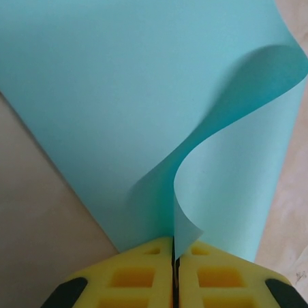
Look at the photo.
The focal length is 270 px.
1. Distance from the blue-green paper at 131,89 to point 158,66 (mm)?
About 11 mm
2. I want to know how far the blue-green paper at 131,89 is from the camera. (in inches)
About 3.0 in
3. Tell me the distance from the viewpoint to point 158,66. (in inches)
About 3.1 in
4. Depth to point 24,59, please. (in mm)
About 64 mm
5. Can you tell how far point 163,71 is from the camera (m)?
About 0.079 m
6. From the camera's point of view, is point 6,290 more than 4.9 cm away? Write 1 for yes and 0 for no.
1
